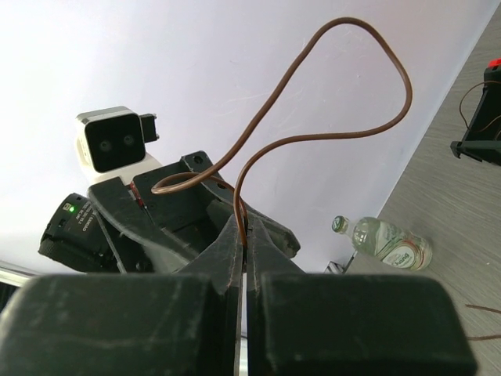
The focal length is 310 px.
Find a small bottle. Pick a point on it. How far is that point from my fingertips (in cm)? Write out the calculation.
Where the fingertips would meet: pixel (245, 224), depth ≈ 14.9 cm
Small bottle: pixel (376, 238), depth ≈ 47.9 cm
Ahead = object depth - fingertip depth = 47.9 - 14.9 = 33.0 cm
Right of the fingertips ≈ 19.9 cm
Down from the fingertips ≈ 6.2 cm
Total distance = √(ahead² + right² + down²) = √(33.0² + 19.9² + 6.2²) = 39.0 cm
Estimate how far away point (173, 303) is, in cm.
3.3
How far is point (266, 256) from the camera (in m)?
0.095
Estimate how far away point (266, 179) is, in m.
0.707
